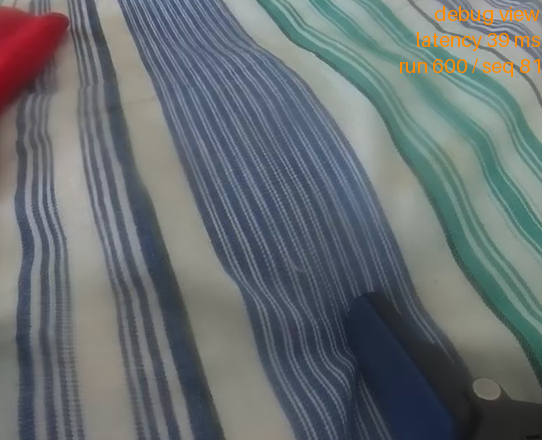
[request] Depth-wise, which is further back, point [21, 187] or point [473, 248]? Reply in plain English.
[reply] Point [21, 187], I'd say.
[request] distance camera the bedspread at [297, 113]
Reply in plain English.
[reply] The bedspread at [297, 113] sits about 140 millimeters away.
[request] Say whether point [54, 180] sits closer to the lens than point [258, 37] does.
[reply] yes
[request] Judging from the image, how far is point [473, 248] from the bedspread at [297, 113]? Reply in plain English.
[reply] It's about 72 millimeters.
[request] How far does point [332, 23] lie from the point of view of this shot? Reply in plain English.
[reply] That's 174 millimeters.
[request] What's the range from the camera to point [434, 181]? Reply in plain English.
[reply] That's 117 millimeters.
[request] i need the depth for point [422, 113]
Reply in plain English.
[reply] It's roughly 135 millimeters from the lens.
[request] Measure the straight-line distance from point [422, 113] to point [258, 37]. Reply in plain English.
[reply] Just about 81 millimeters.
